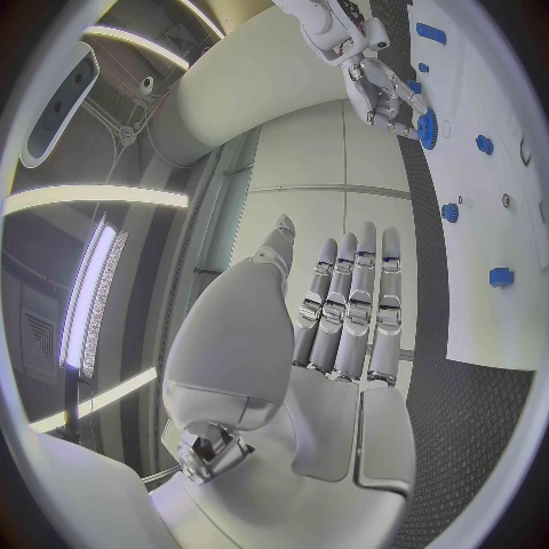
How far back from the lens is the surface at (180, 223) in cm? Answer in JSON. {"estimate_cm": 167}
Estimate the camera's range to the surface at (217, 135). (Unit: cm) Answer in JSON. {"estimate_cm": 142}
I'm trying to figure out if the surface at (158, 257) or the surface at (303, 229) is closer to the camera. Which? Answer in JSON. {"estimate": "surface at (303, 229)"}
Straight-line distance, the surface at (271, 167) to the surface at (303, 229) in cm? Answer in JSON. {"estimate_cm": 62}
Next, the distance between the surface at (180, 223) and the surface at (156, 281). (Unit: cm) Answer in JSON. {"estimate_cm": 67}
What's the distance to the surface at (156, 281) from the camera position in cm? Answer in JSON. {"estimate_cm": 161}
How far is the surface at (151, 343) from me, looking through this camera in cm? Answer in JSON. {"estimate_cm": 142}
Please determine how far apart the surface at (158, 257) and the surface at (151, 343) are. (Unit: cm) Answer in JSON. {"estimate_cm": 87}
